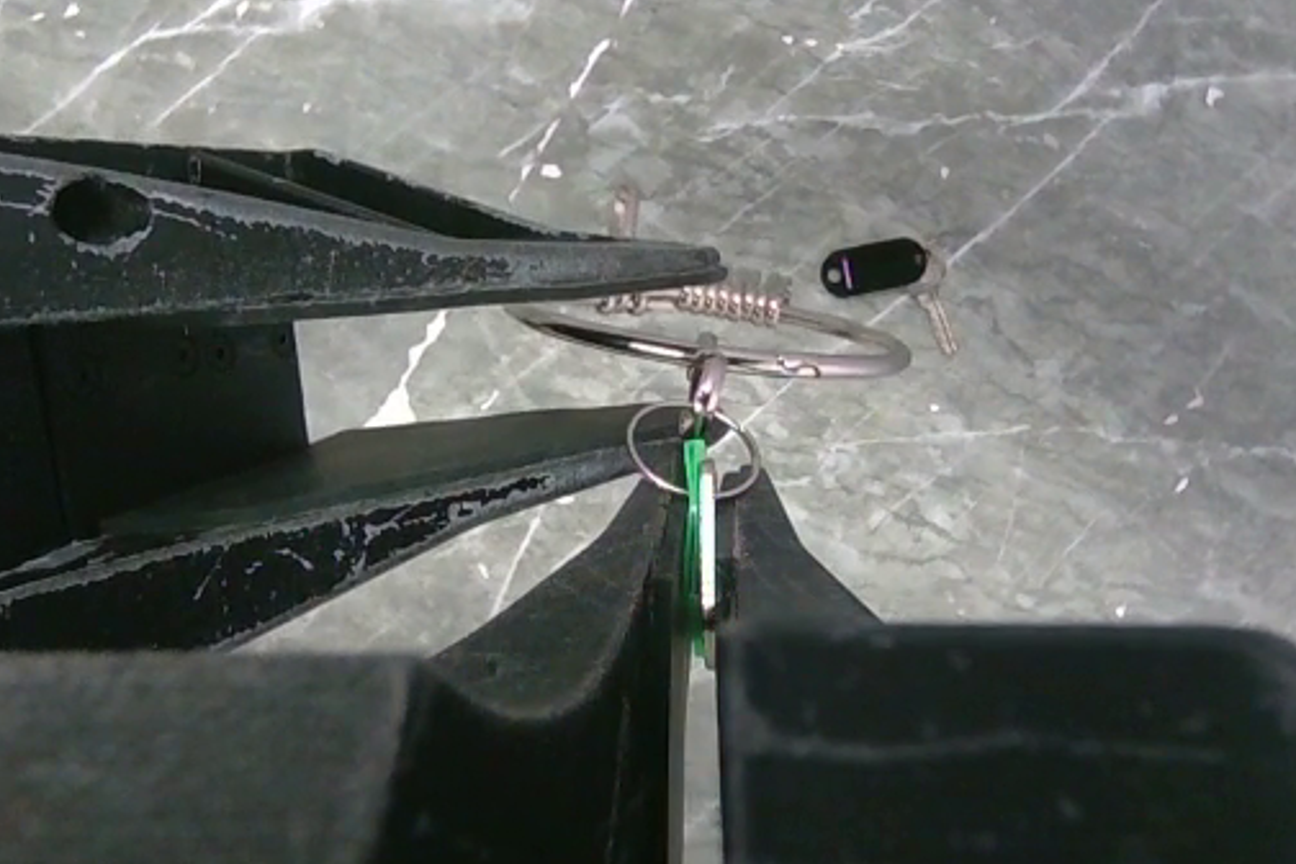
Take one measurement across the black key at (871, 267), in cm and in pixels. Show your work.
Actual span ≈ 5.0 cm
Endpoints: (820, 276), (927, 259)
Apparent span = √((927 - 820)² + (276 - 259)²) = 108 px
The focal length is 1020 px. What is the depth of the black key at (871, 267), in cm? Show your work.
Distance from the camera = focal length · actual span / apparent span = 1020 · 5.0 / 108 = 47.2 cm
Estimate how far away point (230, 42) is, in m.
0.423
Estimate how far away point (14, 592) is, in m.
0.115
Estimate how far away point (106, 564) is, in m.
0.121
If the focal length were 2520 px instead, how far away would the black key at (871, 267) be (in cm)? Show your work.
Distance from the camera = focal length · actual span / apparent span = 2520 · 5.0 / 108 = 116.7 cm
